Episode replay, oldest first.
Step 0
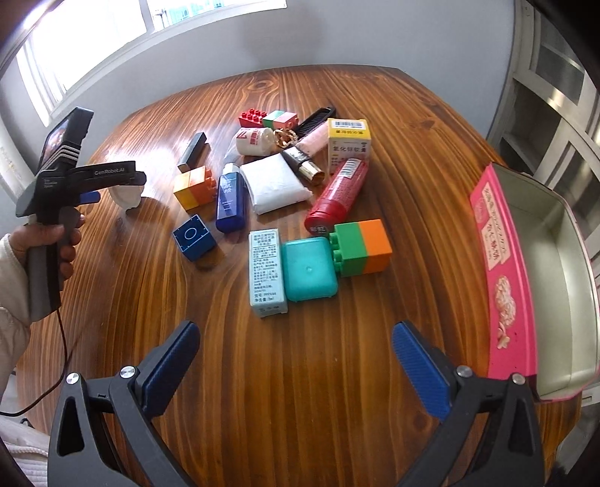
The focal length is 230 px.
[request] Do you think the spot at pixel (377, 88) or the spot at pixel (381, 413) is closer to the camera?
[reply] The spot at pixel (381, 413)
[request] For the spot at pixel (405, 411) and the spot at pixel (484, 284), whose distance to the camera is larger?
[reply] The spot at pixel (484, 284)
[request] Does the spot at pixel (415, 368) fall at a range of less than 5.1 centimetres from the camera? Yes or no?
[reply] No
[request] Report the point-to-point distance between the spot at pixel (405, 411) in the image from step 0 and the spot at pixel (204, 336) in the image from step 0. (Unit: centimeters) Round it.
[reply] 17 centimetres
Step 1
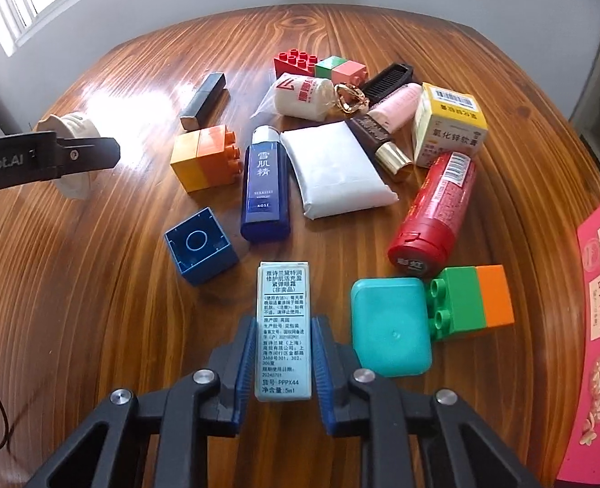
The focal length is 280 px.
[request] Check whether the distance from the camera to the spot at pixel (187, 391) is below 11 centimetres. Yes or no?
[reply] Yes
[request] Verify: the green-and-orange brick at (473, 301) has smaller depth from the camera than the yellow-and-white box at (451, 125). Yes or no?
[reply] Yes
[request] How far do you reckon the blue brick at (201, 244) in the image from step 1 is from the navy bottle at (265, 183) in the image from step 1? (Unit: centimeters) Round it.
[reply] 5 centimetres
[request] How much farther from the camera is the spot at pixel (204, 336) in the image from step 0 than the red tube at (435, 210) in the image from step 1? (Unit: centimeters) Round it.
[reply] 3 centimetres
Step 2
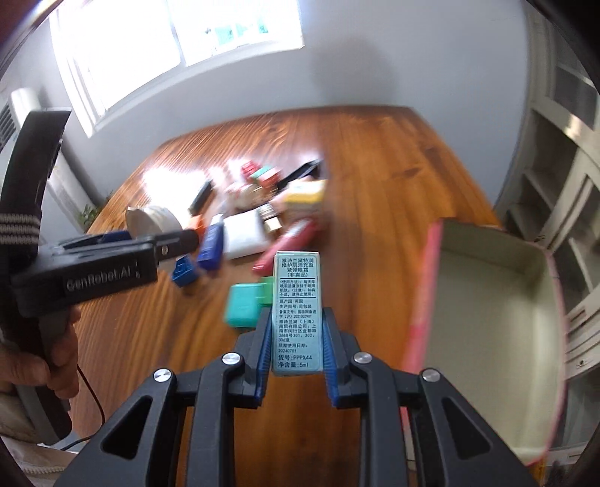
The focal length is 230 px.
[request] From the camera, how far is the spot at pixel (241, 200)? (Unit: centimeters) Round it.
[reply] 34 centimetres
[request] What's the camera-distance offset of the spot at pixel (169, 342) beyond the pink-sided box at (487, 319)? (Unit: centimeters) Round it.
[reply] 6 centimetres
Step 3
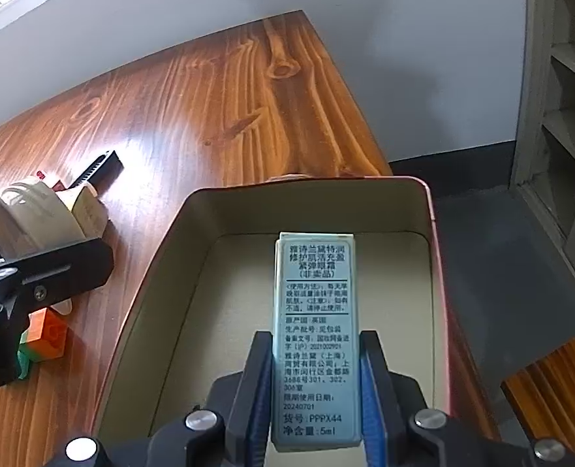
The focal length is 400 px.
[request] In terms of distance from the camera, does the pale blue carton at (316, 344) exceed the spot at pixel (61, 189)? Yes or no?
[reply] No
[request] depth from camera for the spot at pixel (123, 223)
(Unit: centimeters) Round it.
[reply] 39 centimetres
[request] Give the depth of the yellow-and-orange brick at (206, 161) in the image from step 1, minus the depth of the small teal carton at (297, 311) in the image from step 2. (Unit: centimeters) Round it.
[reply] 6 centimetres
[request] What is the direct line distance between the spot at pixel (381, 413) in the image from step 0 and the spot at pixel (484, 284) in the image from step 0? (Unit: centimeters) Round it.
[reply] 15 centimetres
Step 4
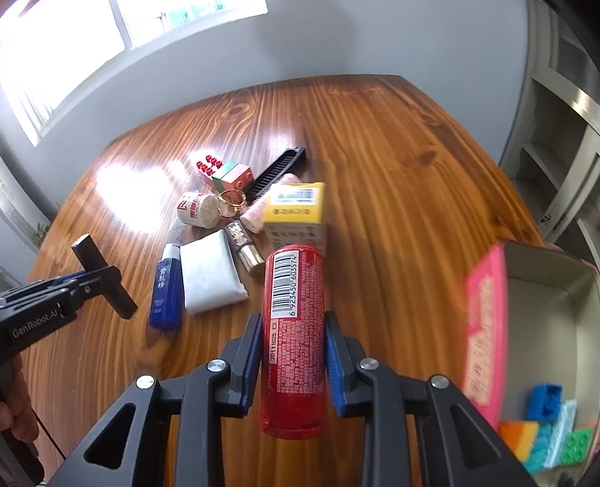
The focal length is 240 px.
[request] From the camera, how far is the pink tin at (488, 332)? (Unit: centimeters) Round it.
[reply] 12 centimetres
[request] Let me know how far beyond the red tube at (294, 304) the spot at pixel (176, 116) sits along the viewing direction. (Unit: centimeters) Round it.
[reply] 44 centimetres
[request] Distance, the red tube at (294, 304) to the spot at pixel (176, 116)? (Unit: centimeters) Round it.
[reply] 67 centimetres
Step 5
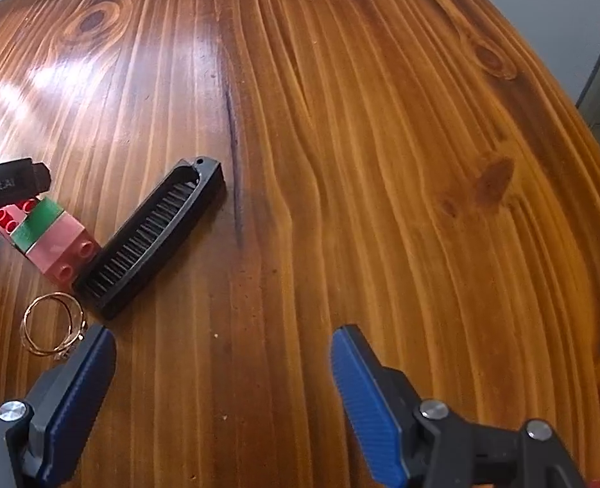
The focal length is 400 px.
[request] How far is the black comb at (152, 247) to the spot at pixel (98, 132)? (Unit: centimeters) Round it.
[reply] 12 centimetres
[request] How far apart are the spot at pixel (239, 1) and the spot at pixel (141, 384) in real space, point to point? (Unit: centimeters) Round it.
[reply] 34 centimetres
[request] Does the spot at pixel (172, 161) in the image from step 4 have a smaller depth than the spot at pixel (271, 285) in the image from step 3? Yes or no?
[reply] No
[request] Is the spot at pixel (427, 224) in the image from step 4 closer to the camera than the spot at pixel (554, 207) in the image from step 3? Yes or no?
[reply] Yes
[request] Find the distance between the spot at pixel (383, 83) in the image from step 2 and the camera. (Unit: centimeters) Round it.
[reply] 59 centimetres
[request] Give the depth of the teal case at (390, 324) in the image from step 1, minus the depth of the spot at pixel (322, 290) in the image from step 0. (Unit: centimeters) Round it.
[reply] -4 centimetres
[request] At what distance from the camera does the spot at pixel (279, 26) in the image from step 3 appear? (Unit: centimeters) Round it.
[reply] 70 centimetres
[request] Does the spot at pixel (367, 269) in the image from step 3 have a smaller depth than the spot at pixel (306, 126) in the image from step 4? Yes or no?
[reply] Yes
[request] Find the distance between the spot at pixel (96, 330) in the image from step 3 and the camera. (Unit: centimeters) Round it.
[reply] 31 centimetres
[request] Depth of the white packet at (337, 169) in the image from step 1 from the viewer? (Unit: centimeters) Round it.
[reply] 17 centimetres
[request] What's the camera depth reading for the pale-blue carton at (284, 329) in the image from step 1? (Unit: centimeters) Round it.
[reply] 11 centimetres
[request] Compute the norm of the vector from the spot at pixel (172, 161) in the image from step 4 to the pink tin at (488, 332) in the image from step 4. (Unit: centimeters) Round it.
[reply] 48 centimetres
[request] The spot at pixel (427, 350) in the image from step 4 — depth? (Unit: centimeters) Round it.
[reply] 15 centimetres
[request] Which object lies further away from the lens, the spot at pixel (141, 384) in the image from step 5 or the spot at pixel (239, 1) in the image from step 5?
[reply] The spot at pixel (239, 1) in the image from step 5
